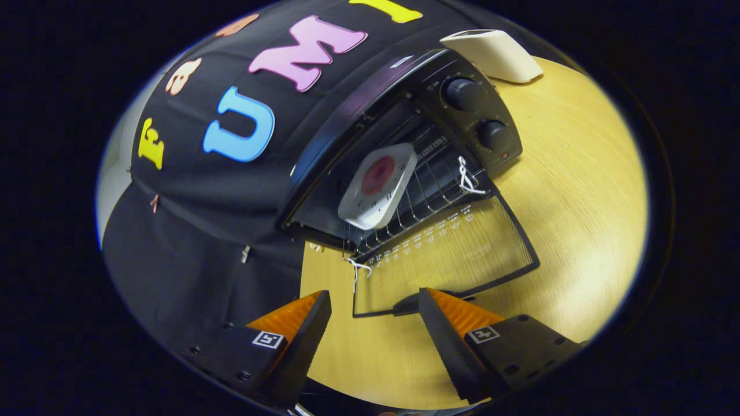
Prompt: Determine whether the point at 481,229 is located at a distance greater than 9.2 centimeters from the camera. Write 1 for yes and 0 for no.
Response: 1

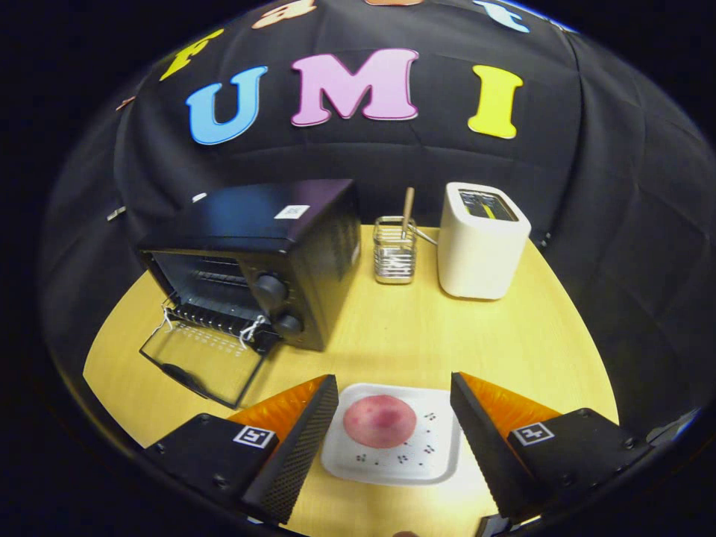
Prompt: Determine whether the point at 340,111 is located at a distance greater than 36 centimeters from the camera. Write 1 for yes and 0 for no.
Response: 1

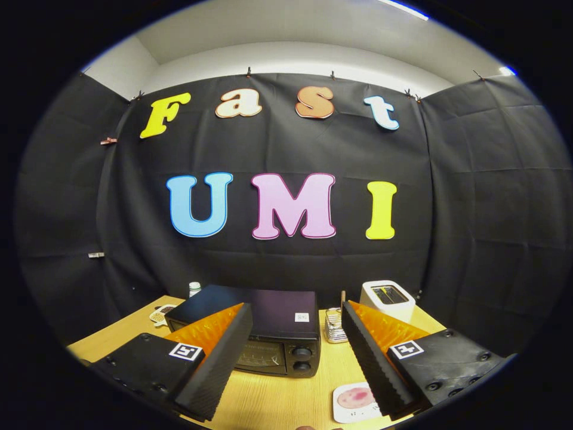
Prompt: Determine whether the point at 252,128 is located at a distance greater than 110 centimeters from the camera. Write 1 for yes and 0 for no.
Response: 0

